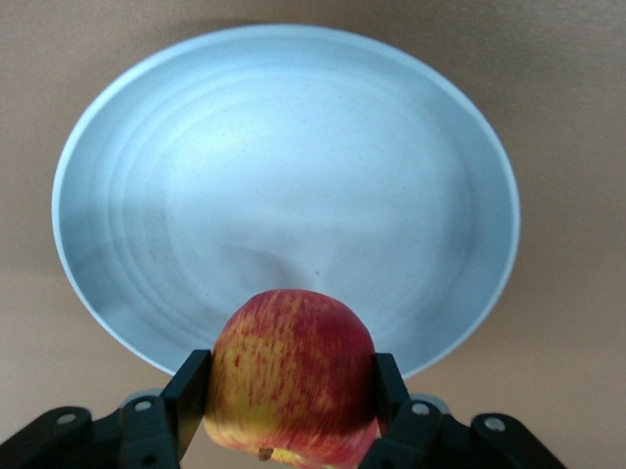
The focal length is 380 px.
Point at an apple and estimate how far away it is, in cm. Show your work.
Position in the image: (293, 347)
Edges: (211, 365), (372, 384)
Apparent size = √((372 − 211)² + (384 − 365)²) = 162 px
Actual size ≈ 5.8 cm
Depth = focal length × actual size ÷ apparent size = 380 × 5.8 ÷ 162 = 13.6 cm
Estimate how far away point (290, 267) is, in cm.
19.8
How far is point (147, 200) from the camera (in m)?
0.172
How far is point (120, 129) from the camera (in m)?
0.144
